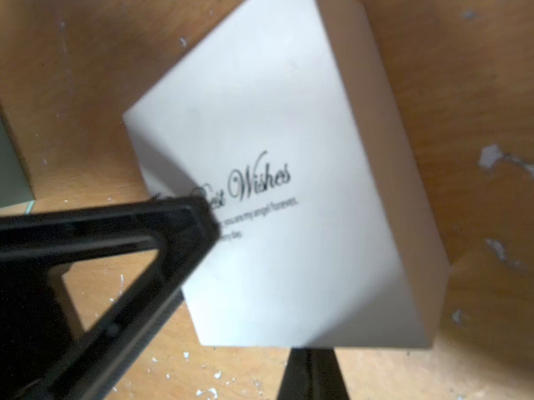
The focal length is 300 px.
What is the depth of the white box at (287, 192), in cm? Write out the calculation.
True size ~ 7.9 cm
Edge pixels: (228, 17), (339, 346)
Apparent size = sqrt((339 - 228)**2 + (346 - 17)**2) = 347 px
Distance from the camera = focal length * true size / apparent size = 300 * 7.9 / 347 = 6.8 cm
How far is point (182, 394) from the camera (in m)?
0.190
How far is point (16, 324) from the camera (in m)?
0.088
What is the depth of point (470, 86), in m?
0.076
